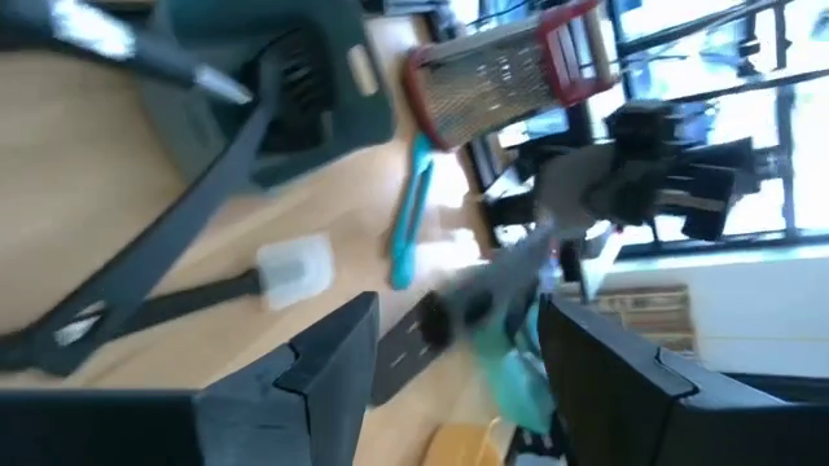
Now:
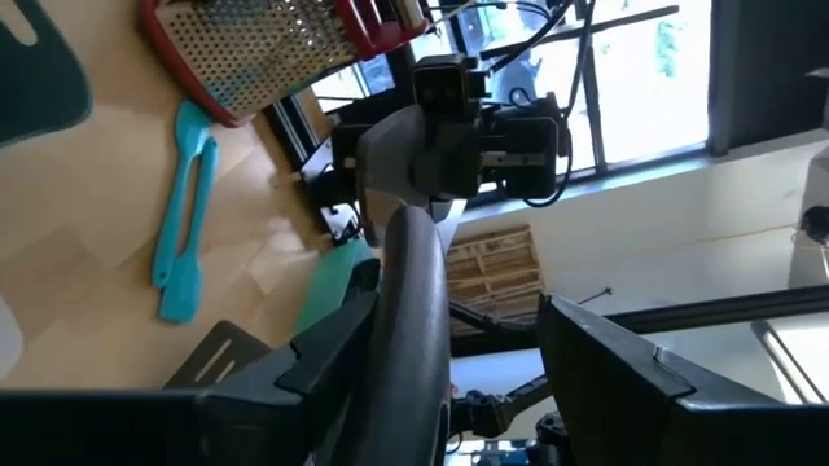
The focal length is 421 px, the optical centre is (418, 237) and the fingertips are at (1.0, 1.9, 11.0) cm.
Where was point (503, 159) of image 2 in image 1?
[681, 199]
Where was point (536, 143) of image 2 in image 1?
[719, 189]
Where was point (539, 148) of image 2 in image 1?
[721, 195]
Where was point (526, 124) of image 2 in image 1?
[711, 171]
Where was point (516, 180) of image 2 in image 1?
[691, 219]
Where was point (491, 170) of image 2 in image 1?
[667, 207]
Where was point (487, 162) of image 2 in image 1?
[664, 199]
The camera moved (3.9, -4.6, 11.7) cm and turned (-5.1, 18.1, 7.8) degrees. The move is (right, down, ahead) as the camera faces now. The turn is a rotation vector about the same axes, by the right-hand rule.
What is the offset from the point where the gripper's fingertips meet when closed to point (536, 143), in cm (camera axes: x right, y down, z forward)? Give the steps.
Same point in image 1: (719, 189)
Lens distortion: small, but the parallax is too slight for a reliable depth
Depth ≈ 33.7 cm
Right of the camera = (x - centre x) · depth / focal length = (536 - 418) · 33.7 / 421 = 9.4 cm
Down from the camera = (y - centre y) · depth / focal length = (143 - 237) · 33.7 / 421 = -7.5 cm
Offset = (right, down, depth) - fingertips = (9.4, -7.5, 33.7) - (1.0, 1.9, 11.0) = (8.4, -9.4, 22.7) cm
Between the fingers? no
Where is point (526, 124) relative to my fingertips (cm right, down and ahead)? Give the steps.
Same point in image 1: (711, 171)
Lens distortion: small, but the parallax is too slight for a reliable depth
Depth ≈ 33.8 cm
Right of the camera = (x - centre x) · depth / focal length = (526 - 418) · 33.8 / 421 = 8.7 cm
Down from the camera = (y - centre y) · depth / focal length = (124 - 237) · 33.8 / 421 = -9.1 cm
Offset = (right, down, depth) - fingertips = (8.7, -9.1, 33.8) - (1.0, 1.9, 11.0) = (7.7, -11.0, 22.8) cm
Between the fingers? no
